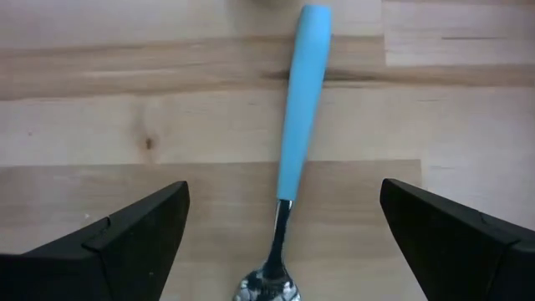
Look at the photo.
Getting the fingertips onto the blue-handled utensil at <268, 284> requires moving 0.4 inches to the left, 1.5 inches down and 0.3 inches back.
Aiming the tool tip at the pale-blue utensil handle at <313, 38> without moving forward requires 0.4 inches to the right and 2.3 inches up.
The estimated depth of the pale-blue utensil handle at <313, 38> from the camera is 4.6 inches.
